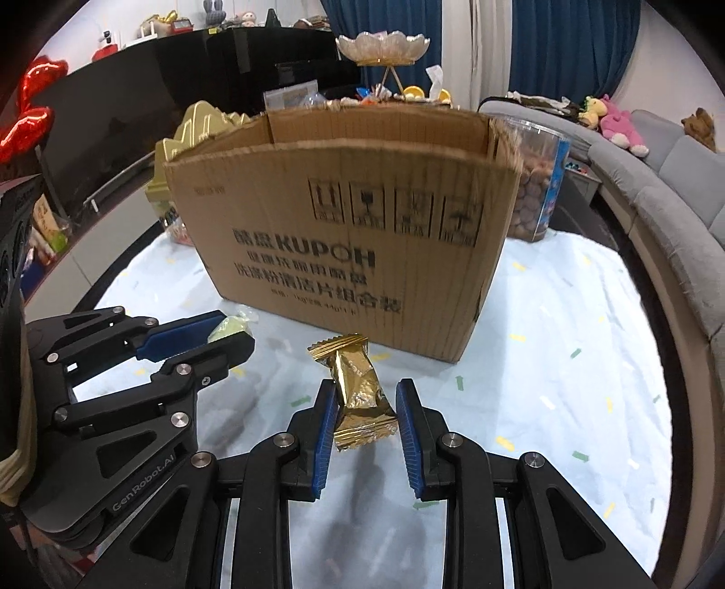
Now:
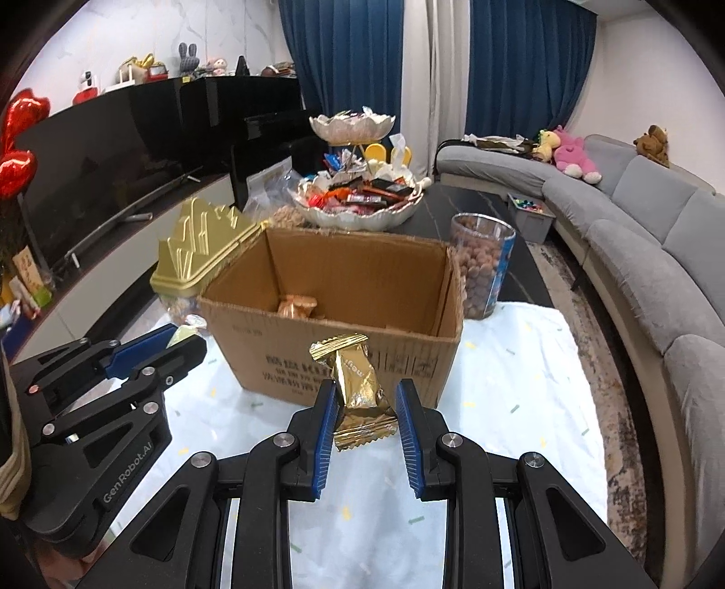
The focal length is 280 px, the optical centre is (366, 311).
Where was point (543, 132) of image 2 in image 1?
[589, 99]
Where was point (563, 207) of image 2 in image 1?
[610, 171]
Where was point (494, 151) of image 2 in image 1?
[539, 110]
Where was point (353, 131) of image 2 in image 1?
[383, 49]
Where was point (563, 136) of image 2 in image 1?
[609, 105]
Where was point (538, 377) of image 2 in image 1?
[601, 318]
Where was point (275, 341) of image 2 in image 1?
[240, 200]
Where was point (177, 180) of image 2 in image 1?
hidden
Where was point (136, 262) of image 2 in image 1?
hidden
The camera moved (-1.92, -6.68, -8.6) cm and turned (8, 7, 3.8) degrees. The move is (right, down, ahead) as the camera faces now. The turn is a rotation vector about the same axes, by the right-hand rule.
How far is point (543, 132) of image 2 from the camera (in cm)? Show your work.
In image 1: (589, 99)
Lens distortion: too large to triangulate
Estimated depth ≈ 169.5 cm
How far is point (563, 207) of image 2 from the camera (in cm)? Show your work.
In image 1: (610, 171)
Lens distortion: too large to triangulate
Estimated depth ≈ 117.0 cm
